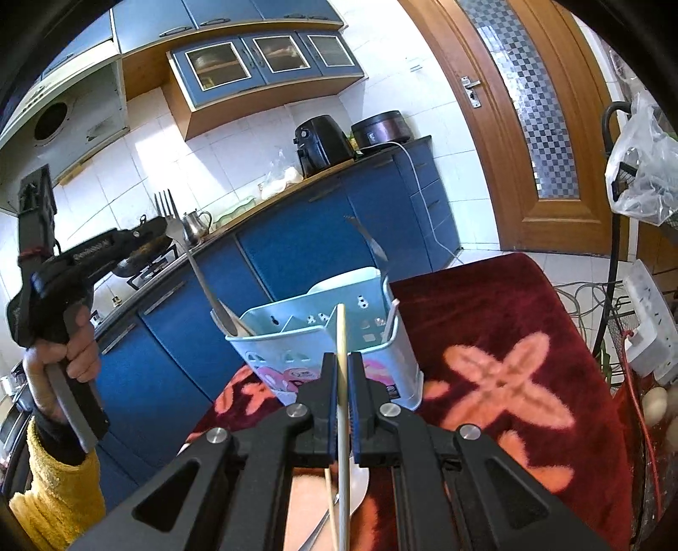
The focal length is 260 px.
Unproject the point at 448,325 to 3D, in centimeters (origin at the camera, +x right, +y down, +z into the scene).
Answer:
(15.4, 4.4, 34.3)

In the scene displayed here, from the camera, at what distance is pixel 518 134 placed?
2.857 ft

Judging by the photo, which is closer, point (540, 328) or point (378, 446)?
point (378, 446)

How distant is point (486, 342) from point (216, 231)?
0.797 m

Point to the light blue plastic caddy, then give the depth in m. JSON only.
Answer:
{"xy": [297, 335], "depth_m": 0.227}

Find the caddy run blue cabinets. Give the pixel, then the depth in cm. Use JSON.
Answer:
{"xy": [297, 249], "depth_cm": 87.7}

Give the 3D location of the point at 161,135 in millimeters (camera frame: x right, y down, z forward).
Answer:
(-881, -786, 875)

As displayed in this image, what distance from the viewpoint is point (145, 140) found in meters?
0.829

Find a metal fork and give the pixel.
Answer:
[186, 249]

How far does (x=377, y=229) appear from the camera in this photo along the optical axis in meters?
1.104

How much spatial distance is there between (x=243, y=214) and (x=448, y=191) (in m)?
1.254

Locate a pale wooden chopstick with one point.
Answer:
[341, 382]

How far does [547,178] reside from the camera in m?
0.903

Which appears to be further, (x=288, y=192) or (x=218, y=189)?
(x=218, y=189)

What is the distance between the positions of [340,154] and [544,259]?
4.072 ft

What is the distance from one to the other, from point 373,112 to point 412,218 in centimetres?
83.0

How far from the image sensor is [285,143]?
4.232 feet

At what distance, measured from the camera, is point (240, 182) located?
1.182 meters

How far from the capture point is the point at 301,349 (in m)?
0.237

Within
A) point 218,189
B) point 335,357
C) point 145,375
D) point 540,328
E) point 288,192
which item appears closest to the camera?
point 335,357

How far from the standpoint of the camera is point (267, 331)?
331mm
